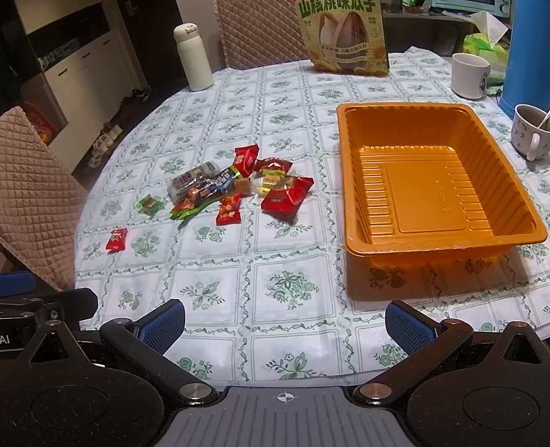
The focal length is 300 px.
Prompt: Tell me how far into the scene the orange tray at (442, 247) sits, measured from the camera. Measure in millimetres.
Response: 238

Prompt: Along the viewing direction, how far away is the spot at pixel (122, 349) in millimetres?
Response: 71

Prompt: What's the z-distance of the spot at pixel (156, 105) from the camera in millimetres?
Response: 2622

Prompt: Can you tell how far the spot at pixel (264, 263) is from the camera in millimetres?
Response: 346

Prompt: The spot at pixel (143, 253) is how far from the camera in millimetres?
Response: 392

